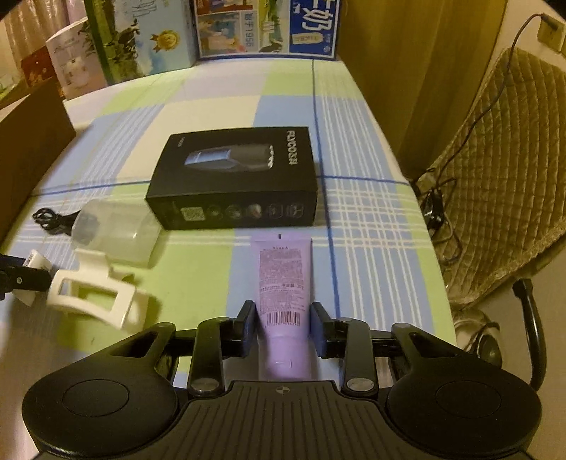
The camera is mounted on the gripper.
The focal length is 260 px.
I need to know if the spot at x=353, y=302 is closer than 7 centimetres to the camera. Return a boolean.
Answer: False
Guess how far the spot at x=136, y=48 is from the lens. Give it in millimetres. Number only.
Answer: 348
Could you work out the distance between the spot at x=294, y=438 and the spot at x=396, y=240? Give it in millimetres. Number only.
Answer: 191
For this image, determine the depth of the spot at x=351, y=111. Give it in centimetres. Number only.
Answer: 31.2
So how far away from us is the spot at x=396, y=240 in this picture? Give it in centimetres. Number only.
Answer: 20.4
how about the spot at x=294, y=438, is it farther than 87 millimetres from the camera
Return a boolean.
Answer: False
